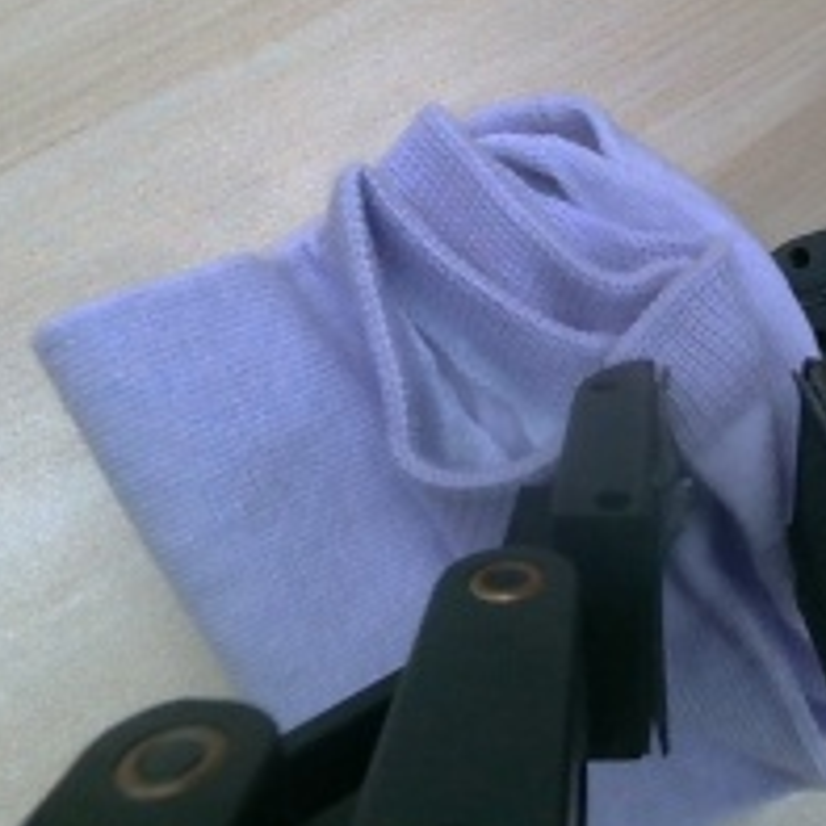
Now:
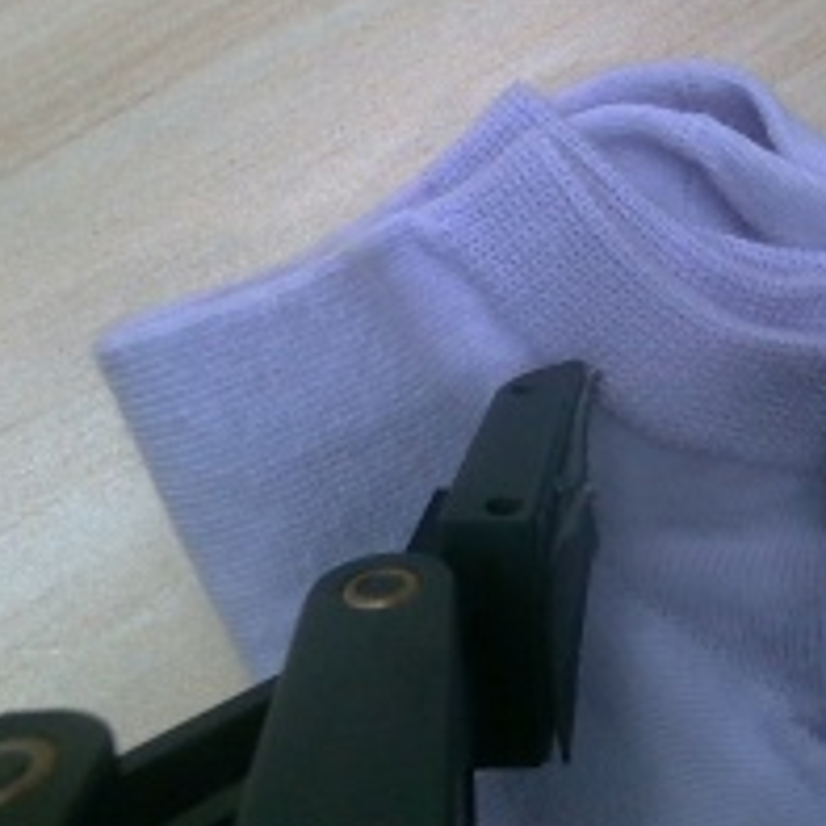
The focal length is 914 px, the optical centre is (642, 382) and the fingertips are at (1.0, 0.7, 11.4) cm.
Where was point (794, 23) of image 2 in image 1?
[660, 76]
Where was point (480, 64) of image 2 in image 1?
[384, 107]
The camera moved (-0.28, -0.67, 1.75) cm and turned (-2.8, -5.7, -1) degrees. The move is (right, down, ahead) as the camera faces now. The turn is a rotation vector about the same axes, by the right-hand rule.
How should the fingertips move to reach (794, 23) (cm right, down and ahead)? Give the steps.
Same point in image 1: (660, 76)
Lens distortion: small
Corrected for the turn = (660, 76) rotated by (2.8, 5.7, 1) degrees = (758, 24)
Parallax in x = 758 - 794 = -36 px
Pixels from centre = 758 - 642 = 116 px
Depth = (focal length * move right - pixels from centre * move ahead) / parallax = (914 * (-0.28) - 116 * 1.75) / (-36) = (-255.92 - 203) / (-36) = -458.92 / (-36) = 12.7 cm
Right of the camera = (x - centre x) * depth / focal length = (794 - 642) * 12.7 / 914 = 2.1 cm
Down from the camera = (y - centre y) * depth / focal length = (23 - 382) * 12.7 / 914 = -5.0 cm
Offset = (right, down, depth) - fingertips = (2.1, -5.0, 12.7) - (1.0, 0.7, 11.4) = (1.1, -5.7, 1.3) cm
Between the fingers? no
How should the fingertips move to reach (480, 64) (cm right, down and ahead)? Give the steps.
Same point in image 1: (384, 107)
Lens distortion: small
Corrected for the turn = (384, 107) rotated by (2.8, 5.7, 1) degrees = (482, 61)
Parallax in y = 61 - 64 = -3 px, too small to triangulate
Depth: about 12.0 cm
Right of the camera = (x - centre x) * depth / focal length = (480 - 642) * 12.0 / 914 = -2.1 cm
Down from the camera = (y - centre y) * depth / focal length = (64 - 382) * 12.0 / 914 = -4.2 cm
Offset = (right, down, depth) - fingertips = (-2.1, -4.2, 12.0) - (1.0, 0.7, 11.4) = (-3.1, -4.9, 0.6) cm
Between the fingers? no
